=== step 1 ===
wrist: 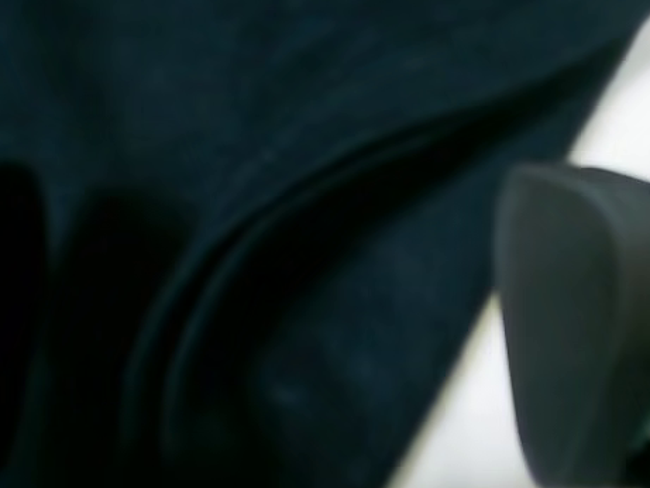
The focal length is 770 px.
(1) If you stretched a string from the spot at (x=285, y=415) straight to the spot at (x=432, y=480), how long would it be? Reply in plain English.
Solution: From the spot at (x=285, y=415) to the spot at (x=432, y=480) it is 1 inch.
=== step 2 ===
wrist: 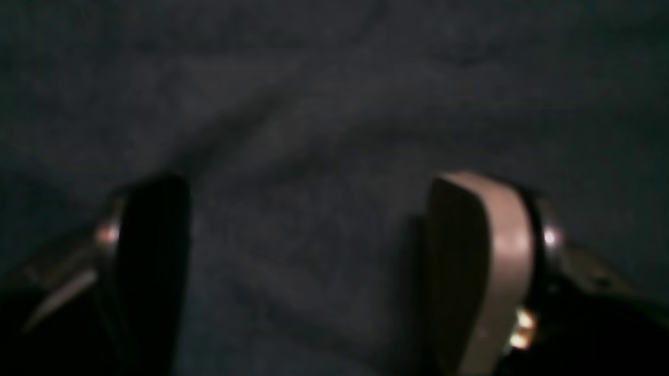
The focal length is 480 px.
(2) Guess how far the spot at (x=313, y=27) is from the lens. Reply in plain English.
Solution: From the lens, the spot at (x=313, y=27) is about 5 inches away.
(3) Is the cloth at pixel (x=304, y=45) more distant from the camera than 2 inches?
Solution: yep
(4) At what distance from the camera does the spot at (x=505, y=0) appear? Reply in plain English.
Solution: The z-distance from the camera to the spot at (x=505, y=0) is 6 inches.
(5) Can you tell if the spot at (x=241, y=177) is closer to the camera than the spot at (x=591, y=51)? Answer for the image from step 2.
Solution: yep
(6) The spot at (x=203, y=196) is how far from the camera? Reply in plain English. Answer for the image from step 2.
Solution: The spot at (x=203, y=196) has a depth from the camera of 4 inches.
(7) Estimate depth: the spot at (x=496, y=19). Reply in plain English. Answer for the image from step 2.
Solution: The camera's distance to the spot at (x=496, y=19) comes out to 6 inches.
